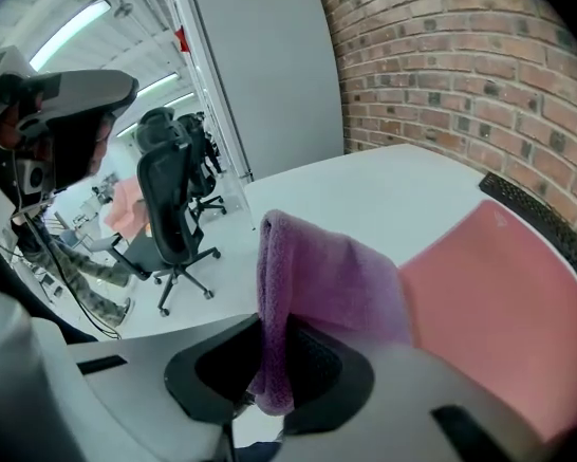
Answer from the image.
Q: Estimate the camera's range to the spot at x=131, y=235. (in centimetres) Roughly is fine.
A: About 137 cm.
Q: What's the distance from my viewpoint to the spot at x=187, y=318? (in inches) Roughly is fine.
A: About 35 in.
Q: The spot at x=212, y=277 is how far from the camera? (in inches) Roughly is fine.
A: About 45 in.
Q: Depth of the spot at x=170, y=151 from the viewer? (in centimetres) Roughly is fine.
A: About 54 cm.
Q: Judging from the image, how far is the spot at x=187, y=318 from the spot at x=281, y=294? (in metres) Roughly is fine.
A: About 1.18 m.
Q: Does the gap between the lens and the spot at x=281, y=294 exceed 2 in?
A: Yes.
